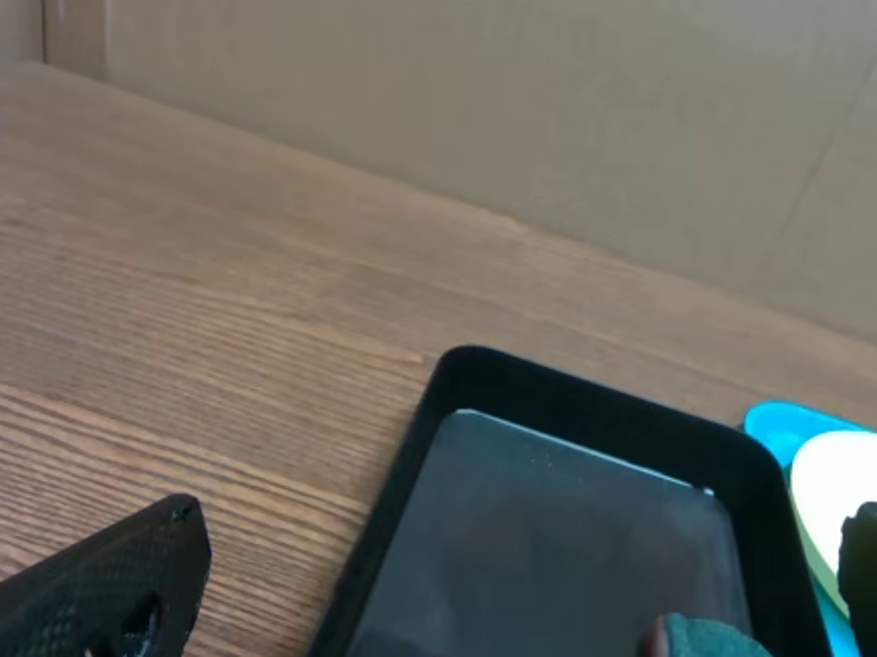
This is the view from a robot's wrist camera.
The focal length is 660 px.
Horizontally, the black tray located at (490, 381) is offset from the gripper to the left.
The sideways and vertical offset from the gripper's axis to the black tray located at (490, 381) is 0.8 in to the left and 5.0 in down.
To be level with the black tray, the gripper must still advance 9.1 in.
